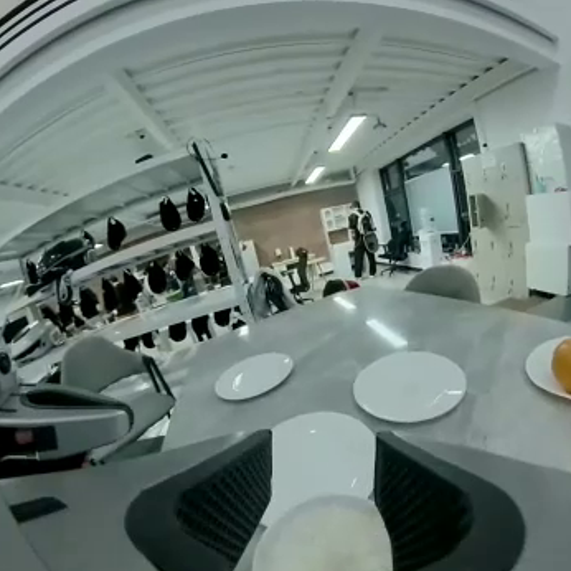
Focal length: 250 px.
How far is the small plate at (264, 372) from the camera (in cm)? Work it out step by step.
Real size ≈ 15.0 cm
Edge pixels: (219, 394), (290, 358)
Size in pixels = √((290 − 219)² + (394 − 358)²) = 80 px
Depth = focal length × real size / size in pixels = 250 × 15.0 / 80 = 46.9 cm
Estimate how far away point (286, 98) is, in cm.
234.2
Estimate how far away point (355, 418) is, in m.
0.305
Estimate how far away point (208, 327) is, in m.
1.957
